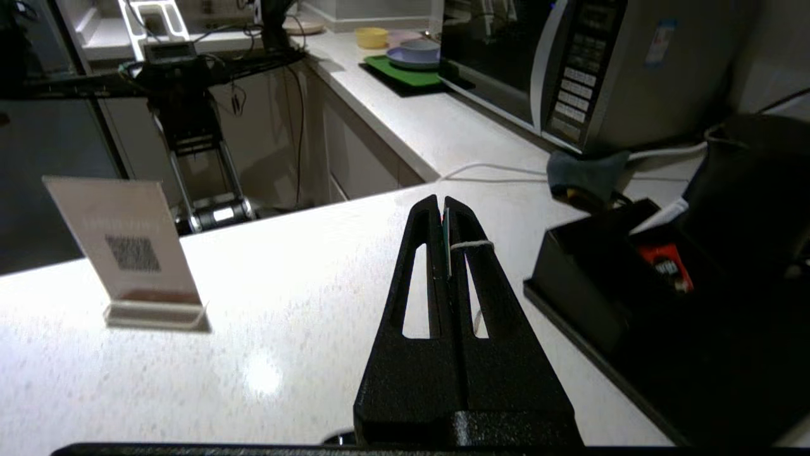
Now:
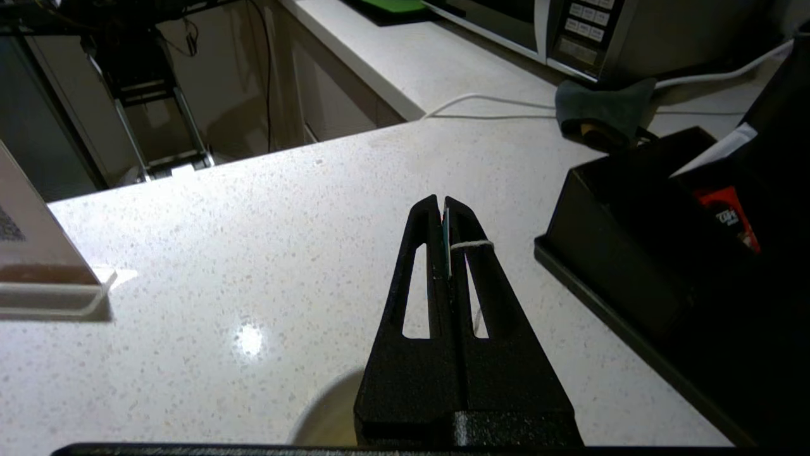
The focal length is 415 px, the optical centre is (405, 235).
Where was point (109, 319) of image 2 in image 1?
[209, 331]
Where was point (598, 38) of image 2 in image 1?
[581, 119]
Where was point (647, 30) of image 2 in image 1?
[620, 114]
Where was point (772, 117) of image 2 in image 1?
[701, 194]
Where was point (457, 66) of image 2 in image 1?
[467, 135]
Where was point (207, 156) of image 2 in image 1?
[245, 201]
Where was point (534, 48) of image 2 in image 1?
[531, 122]
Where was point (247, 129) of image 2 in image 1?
[276, 176]
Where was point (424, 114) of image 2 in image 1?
[439, 176]
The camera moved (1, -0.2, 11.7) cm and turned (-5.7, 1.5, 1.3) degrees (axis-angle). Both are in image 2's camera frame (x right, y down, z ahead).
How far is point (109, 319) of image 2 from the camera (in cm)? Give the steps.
In image 1: (209, 331)
Lens distortion: small
Without the rotation = (209, 331) rotated by (5.7, -1.5, -1.3) degrees = (201, 294)
Shift in x = 201 − 109 = 92 px
Pixels from centre = 201 − 405 = -204 px
Depth = (focal length × move right − pixels from centre × move ahead) / shift = (415 × 1 − (-204) × 11.7) / 92 = (415 − (-2386.8)) / 92 = 2801.8 / 92 = 30.5 cm
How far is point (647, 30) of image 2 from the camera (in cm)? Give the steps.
In image 1: (620, 114)
Lens distortion: small
Without the rotation = (620, 114) rotated by (5.7, -1.5, -1.3) degrees = (610, 65)
Shift in x = 610 − 647 = -37 px
Pixels from centre = 610 − 405 = 205 px
Depth = (focal length × move right − pixels from centre × move ahead) / shift = (415 × 1 − 205 × 11.7) / (-37) = (415 − 2398.5) / (-37) = -1983.5 / (-37) = 53.6 cm
